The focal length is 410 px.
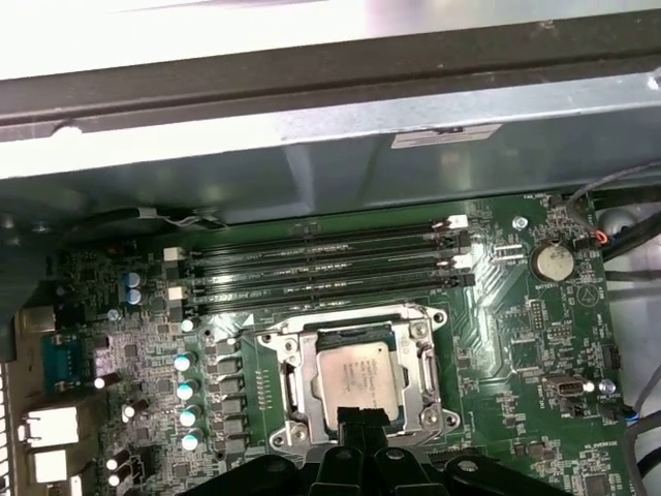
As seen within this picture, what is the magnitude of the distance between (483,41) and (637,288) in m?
0.23

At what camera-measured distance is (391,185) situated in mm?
177

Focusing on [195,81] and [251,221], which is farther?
[251,221]

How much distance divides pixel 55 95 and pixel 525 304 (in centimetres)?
22.6

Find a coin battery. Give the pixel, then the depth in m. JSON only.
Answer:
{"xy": [549, 261], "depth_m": 0.220}

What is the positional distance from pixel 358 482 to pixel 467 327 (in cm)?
14.8

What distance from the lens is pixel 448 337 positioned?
0.22 metres

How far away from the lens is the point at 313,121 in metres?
0.08

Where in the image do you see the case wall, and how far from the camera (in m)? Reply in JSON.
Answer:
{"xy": [311, 155], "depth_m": 0.121}

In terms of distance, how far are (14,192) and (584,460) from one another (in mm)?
289

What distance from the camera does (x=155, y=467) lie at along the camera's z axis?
0.717ft

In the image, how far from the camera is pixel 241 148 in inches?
3.07

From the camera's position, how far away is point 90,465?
0.21m

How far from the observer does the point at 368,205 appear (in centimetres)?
21.2

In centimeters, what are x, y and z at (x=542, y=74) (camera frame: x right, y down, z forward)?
(4.1, -3.5, 7.9)

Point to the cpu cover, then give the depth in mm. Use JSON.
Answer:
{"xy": [291, 364], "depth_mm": 219}

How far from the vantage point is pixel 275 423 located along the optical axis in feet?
0.72

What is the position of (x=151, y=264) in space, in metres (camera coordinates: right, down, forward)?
(-0.099, 0.006, 0.225)

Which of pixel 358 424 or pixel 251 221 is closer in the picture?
pixel 358 424

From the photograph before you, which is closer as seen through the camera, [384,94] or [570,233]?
[384,94]
